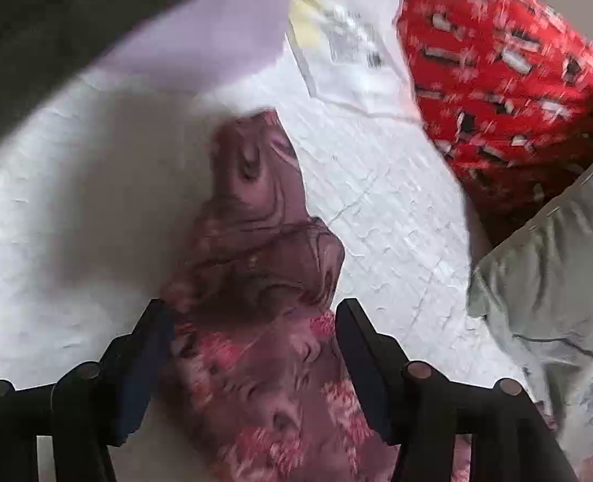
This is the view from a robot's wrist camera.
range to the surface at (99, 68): 14.5 cm
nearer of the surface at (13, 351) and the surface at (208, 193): The surface at (13, 351)
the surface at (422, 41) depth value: 27.0 cm
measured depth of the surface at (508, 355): 26.9 cm
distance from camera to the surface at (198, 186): 16.2 cm
